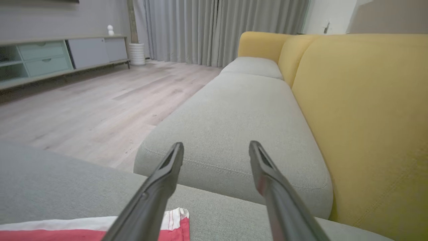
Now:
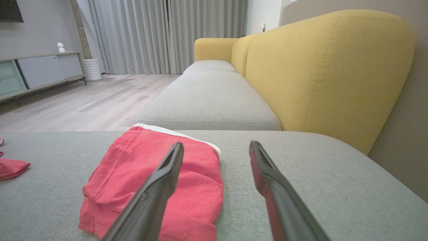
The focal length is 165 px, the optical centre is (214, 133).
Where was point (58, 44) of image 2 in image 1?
[108, 26]
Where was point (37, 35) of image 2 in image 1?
[90, 16]
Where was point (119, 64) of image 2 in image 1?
[163, 50]
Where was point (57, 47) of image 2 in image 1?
[107, 30]
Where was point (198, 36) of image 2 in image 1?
[247, 28]
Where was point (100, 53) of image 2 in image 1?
[147, 37]
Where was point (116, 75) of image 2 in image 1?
[159, 61]
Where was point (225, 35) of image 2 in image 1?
[277, 30]
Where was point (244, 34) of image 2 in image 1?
[300, 32]
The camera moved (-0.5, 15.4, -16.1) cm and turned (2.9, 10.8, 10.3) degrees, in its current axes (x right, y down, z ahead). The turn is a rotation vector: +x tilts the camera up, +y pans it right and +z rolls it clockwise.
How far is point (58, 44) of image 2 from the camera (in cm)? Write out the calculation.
Same point in image 1: (108, 26)
Lens distortion: too large to triangulate
Depth ≈ 222.9 cm
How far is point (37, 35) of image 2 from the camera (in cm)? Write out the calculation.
Same point in image 1: (90, 16)
Lens distortion: too large to triangulate
Depth ≈ 203.4 cm
